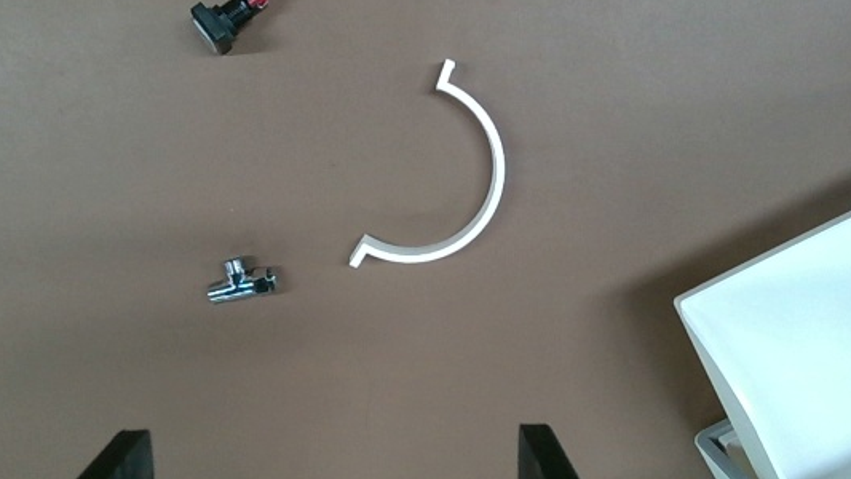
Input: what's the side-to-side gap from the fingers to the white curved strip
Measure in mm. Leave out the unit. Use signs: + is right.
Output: 3
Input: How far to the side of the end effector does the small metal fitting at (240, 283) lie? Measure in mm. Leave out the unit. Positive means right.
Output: -113
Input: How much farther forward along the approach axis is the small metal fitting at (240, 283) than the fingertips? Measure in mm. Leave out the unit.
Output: 384
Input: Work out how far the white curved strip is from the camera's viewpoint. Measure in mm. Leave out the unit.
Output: 543
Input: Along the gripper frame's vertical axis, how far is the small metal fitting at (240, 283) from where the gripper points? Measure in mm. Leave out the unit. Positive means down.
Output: 40
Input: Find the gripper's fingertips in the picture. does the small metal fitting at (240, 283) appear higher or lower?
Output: higher
